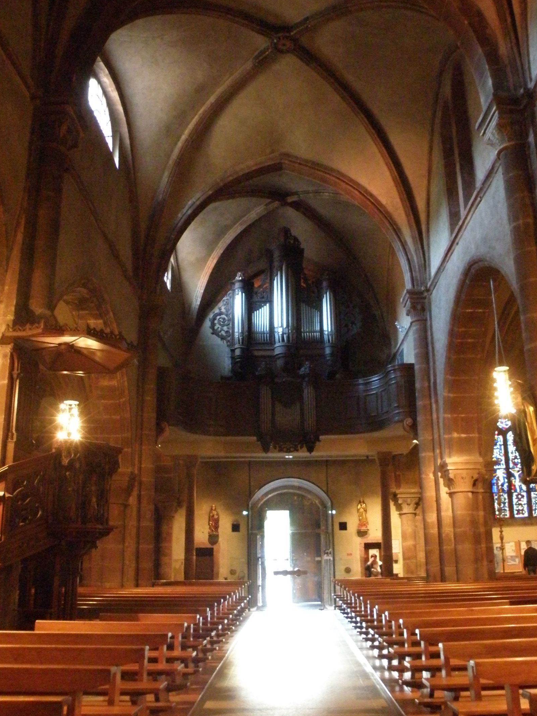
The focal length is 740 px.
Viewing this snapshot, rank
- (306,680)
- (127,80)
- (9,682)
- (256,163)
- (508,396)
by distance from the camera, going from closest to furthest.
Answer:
(9,682) → (306,680) → (508,396) → (127,80) → (256,163)

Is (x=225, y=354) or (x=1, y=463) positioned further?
(x=225, y=354)

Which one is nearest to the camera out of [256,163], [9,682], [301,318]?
[9,682]

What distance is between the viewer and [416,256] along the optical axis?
17.3 m

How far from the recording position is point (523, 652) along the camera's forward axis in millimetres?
4502

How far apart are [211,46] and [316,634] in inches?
452

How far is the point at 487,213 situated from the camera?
12.0 metres

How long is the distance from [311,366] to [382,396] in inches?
96.4

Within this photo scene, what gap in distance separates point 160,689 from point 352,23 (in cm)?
1278

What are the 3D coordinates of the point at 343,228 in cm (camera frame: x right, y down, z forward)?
(235, -407, 2309)

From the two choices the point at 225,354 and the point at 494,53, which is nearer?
the point at 494,53

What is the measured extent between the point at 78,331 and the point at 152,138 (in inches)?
335

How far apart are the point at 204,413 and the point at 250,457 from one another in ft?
16.4

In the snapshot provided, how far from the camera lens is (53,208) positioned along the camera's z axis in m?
9.99

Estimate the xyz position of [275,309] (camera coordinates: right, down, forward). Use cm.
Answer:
(22, -150, 2268)

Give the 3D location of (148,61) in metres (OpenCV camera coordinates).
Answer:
(-2.38, -5.89, 14.64)

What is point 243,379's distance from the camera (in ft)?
74.4

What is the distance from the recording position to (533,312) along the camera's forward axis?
9496 mm

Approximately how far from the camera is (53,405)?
15.3 metres

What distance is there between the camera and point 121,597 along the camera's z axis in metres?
10.4

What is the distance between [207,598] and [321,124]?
37.3ft

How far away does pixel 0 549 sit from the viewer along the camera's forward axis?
7.40 metres

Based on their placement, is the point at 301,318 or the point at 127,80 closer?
the point at 127,80
